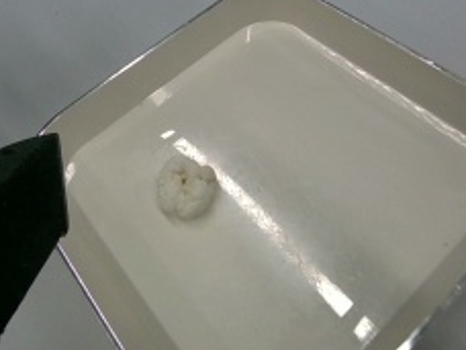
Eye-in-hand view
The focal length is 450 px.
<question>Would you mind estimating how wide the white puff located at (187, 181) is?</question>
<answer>roughly 2.2 centimeters</answer>
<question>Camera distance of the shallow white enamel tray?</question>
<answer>Depth: 15.0 centimeters.</answer>
